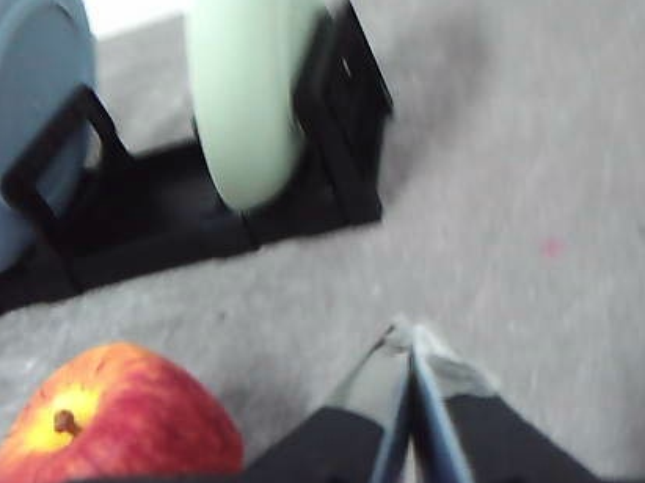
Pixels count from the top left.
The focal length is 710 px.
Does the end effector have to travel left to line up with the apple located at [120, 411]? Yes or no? Yes
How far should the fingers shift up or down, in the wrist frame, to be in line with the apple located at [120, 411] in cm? 6.4 down
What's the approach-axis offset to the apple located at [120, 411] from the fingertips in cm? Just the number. 6.3
